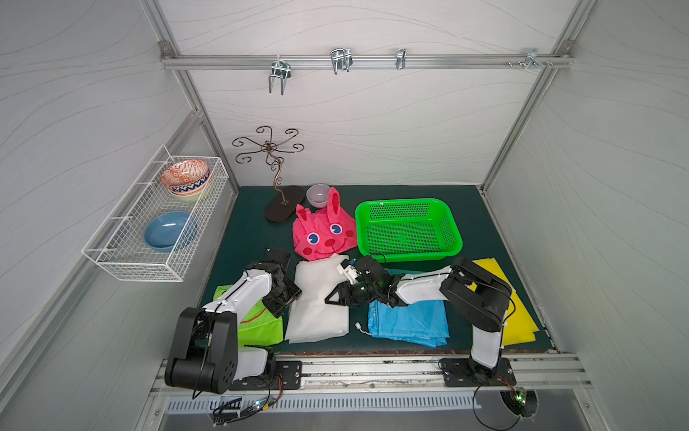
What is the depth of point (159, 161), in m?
0.752
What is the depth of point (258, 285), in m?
0.581
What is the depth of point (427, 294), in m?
0.597
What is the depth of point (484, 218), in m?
1.156
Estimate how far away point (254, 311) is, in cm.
85.4
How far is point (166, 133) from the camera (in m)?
0.801
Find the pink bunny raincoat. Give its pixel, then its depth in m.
(320, 231), 1.054 m
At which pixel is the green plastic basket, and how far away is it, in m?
(407, 228), 1.088 m
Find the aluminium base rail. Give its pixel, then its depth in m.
(325, 375), 0.768 m
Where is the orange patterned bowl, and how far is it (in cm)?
(181, 177), 74.4 cm
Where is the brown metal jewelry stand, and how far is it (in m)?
(287, 199), 1.163 m
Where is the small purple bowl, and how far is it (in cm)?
(317, 192), 114.5 cm
